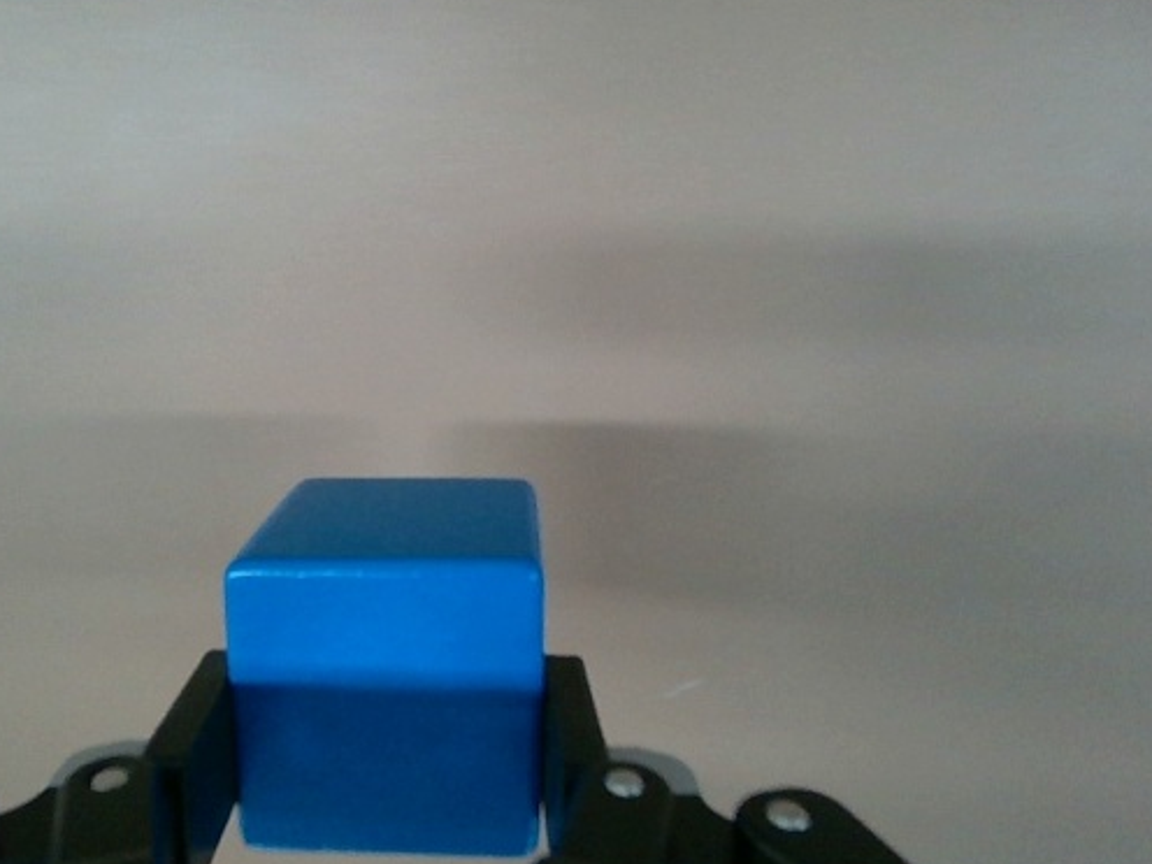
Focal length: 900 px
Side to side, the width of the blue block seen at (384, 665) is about 48 mm.
